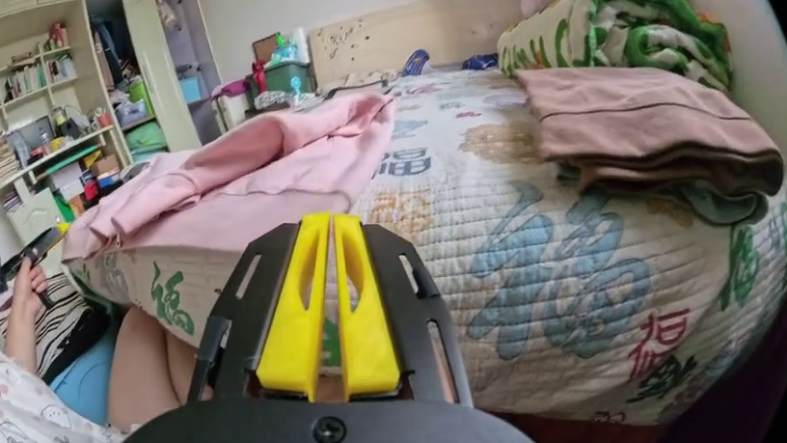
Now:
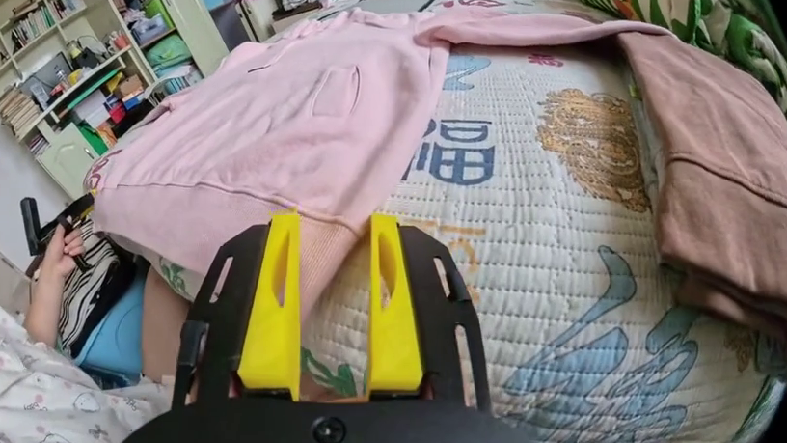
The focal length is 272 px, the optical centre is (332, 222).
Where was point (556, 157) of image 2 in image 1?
[472, 153]
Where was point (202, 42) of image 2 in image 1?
[177, 134]
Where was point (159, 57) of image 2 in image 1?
[137, 141]
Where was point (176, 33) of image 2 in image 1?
[155, 121]
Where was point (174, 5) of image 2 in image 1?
[156, 93]
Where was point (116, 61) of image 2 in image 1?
[97, 137]
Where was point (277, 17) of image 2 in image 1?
[249, 115]
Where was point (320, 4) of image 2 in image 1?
[288, 104]
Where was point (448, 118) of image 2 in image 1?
[398, 150]
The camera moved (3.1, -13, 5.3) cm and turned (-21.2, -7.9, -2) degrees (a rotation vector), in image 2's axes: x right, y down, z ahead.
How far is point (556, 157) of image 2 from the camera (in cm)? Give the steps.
Same point in image 1: (472, 153)
Lens distortion: too large to triangulate
Depth by eye ≈ 18.7 cm
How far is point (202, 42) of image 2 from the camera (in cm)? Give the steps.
Same point in image 1: (177, 134)
Lens distortion: too large to triangulate
Depth by eye ≈ 247.5 cm
